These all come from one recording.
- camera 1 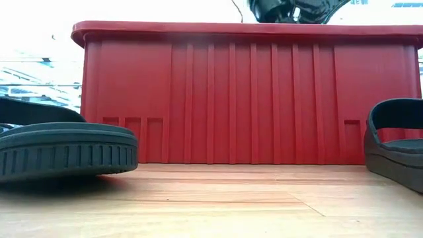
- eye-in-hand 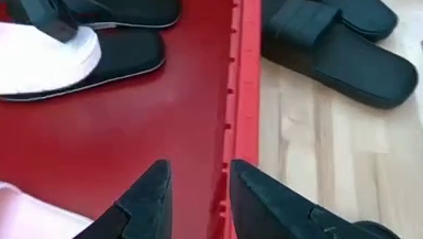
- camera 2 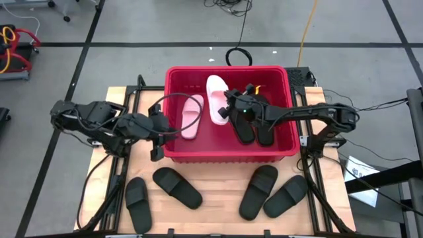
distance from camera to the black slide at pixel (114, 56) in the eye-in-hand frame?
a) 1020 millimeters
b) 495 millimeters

b

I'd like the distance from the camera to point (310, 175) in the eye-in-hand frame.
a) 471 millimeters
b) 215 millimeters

a

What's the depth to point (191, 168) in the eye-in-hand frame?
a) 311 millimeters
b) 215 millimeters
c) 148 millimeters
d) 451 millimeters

d

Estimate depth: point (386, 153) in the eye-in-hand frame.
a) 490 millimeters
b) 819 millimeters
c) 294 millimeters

a

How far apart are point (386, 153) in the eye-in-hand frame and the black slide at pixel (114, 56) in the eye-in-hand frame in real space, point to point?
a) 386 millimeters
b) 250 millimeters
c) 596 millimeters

a

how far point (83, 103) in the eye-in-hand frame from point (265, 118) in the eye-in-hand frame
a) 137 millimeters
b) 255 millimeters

b

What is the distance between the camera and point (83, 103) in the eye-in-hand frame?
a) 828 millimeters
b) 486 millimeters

b

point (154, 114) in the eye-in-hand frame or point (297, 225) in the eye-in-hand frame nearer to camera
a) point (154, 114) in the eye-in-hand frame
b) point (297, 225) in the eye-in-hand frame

b

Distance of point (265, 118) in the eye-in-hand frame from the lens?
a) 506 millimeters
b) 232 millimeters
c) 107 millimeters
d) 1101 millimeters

a

